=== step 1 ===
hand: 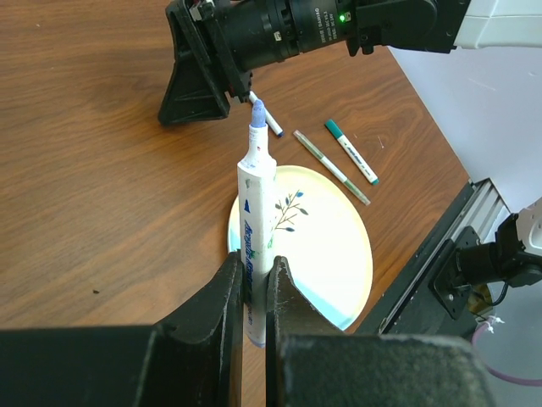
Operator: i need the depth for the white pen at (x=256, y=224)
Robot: 11.3 centimetres from the camera.
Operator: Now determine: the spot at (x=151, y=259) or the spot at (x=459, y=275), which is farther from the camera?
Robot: That's the spot at (x=459, y=275).
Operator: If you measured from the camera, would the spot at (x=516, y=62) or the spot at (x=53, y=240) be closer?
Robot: The nearer one is the spot at (x=53, y=240).
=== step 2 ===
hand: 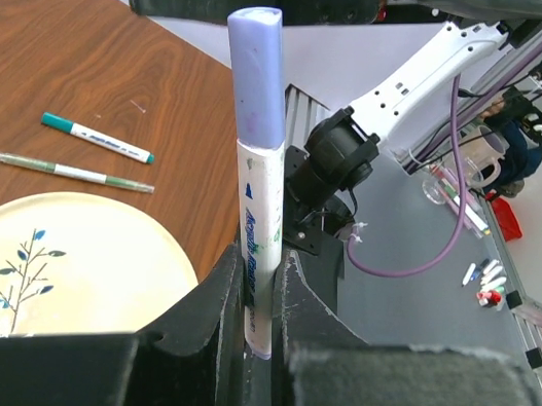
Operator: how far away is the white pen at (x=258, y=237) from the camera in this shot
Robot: That's 12.0 centimetres.
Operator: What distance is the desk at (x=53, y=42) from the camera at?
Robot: Looks like 51.9 centimetres.
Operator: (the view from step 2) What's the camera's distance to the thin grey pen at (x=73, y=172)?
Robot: Depth: 41.2 centimetres.
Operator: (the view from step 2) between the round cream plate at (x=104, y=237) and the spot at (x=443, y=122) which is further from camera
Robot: The spot at (x=443, y=122) is farther.
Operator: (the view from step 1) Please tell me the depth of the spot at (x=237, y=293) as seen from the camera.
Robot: Estimated at 10.7 centimetres.
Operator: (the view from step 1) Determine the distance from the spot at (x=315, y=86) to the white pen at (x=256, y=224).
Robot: About 46.3 centimetres, straight-line.
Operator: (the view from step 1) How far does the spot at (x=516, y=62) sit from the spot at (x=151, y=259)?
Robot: 74.0 centimetres
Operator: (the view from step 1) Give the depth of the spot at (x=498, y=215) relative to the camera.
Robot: 72.0 centimetres, roughly.
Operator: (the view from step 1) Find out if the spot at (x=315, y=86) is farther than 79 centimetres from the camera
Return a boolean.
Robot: false
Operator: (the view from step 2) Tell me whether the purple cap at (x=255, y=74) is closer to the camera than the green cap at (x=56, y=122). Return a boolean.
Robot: true
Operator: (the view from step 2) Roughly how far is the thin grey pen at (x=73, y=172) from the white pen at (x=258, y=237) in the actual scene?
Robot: About 35.5 centimetres apart.
